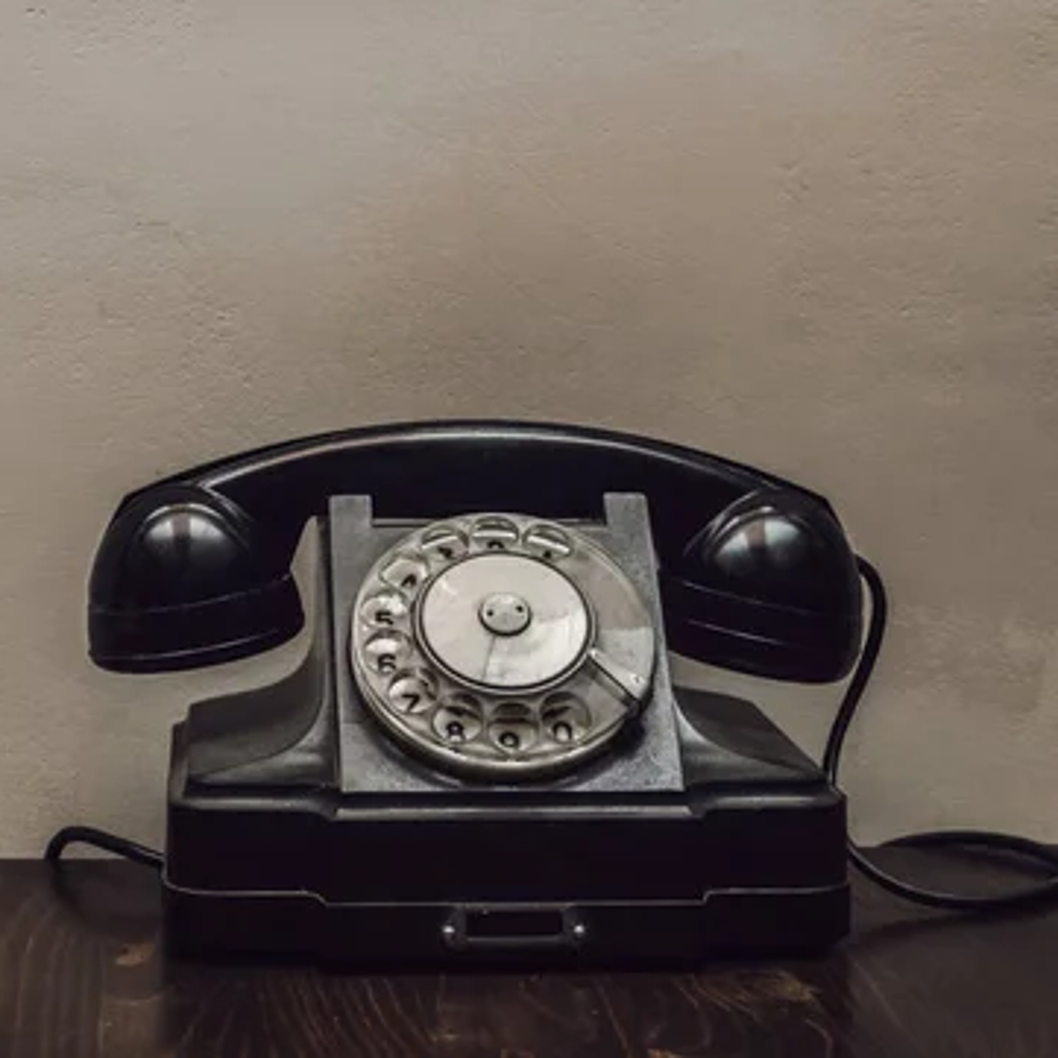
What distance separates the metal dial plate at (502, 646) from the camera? 80.4 centimetres
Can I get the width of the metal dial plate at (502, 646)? 7.9 centimetres
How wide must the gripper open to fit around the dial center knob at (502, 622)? 4.5 centimetres
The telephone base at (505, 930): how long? 17.1 centimetres
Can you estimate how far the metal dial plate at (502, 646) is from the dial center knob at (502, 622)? 0.7 centimetres
